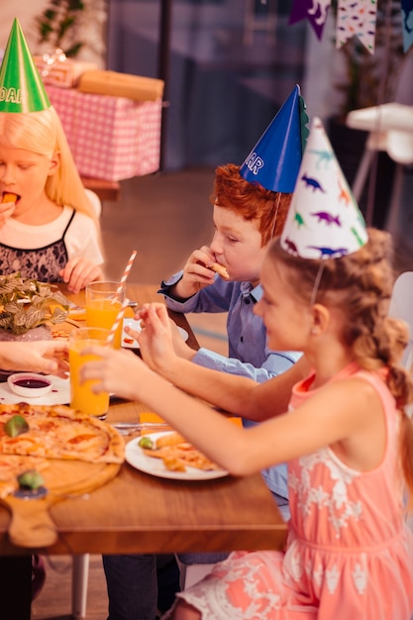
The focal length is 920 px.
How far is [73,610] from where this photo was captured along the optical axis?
2.43 m

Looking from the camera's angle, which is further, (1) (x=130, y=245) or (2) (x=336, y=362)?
(1) (x=130, y=245)

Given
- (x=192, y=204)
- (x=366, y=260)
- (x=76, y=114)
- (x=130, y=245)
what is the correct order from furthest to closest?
(x=192, y=204) → (x=130, y=245) → (x=76, y=114) → (x=366, y=260)

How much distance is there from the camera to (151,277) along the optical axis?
5.36 m

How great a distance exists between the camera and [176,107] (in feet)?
25.9

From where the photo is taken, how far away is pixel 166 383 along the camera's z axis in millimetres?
1434

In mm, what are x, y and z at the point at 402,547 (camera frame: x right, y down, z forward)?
(337, 408, 1589)

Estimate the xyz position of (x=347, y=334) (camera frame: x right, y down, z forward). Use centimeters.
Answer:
(23, 4, 151)

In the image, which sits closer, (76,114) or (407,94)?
(76,114)

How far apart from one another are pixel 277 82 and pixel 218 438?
7.04 m

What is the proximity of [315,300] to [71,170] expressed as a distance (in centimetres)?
137

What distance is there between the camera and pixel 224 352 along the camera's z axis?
435 cm

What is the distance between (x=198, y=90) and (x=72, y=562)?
6.01 metres

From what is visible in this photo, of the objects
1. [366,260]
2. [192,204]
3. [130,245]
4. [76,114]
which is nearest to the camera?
[366,260]

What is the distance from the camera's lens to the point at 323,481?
60.6 inches

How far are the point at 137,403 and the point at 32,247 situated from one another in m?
1.04

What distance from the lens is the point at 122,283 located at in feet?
6.06

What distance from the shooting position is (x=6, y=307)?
196 centimetres

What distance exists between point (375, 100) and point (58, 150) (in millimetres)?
4947

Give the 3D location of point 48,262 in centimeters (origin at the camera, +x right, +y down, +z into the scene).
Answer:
(-47, -14, 272)

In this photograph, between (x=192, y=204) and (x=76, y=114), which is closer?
(x=76, y=114)

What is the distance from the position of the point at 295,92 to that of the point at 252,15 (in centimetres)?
606

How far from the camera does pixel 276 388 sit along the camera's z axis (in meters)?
1.80
